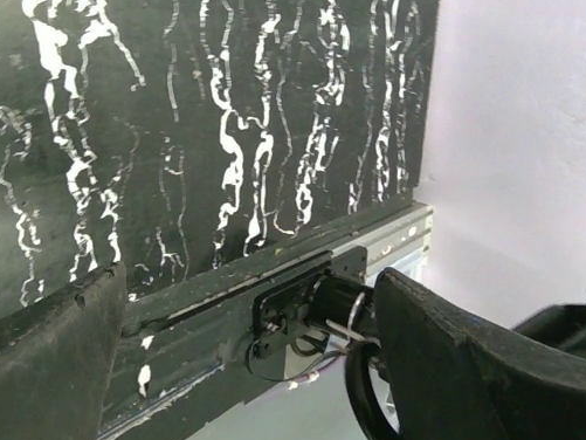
[INFO] point column 563, row 156 z-depth: 63.9 centimeters
[INFO] distant one of point column 517, row 239, point column 53, row 284: point column 517, row 239
[INFO] depth of point column 64, row 123: 29.6 centimeters
